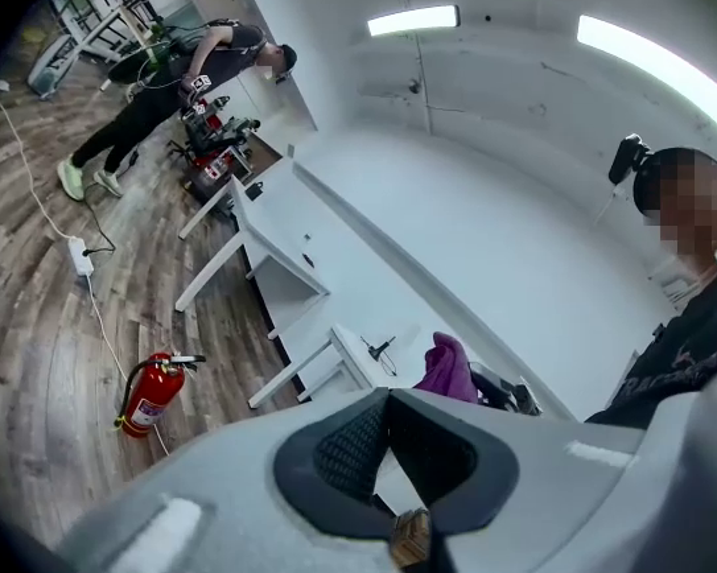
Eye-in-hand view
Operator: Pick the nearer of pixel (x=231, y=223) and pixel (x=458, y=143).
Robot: Pixel (x=458, y=143)
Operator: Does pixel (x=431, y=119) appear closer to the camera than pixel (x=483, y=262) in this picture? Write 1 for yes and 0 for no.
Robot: 0
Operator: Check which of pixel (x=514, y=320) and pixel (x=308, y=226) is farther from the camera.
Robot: Pixel (x=308, y=226)
